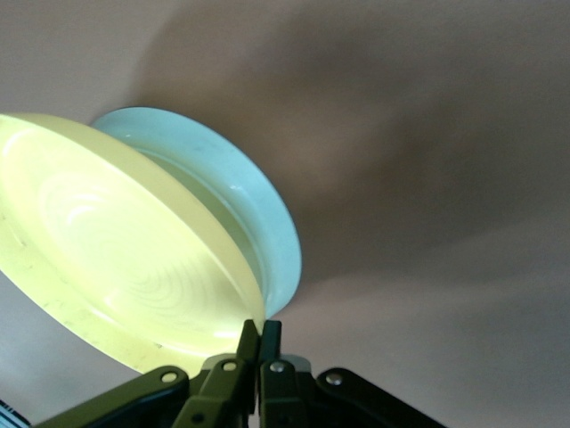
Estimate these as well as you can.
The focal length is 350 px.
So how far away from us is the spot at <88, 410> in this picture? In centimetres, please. 9cm
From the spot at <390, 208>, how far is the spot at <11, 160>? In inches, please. 7in
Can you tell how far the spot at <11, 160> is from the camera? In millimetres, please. 154mm
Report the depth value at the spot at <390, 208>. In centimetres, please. 18cm
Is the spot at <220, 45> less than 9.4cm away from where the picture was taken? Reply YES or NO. NO
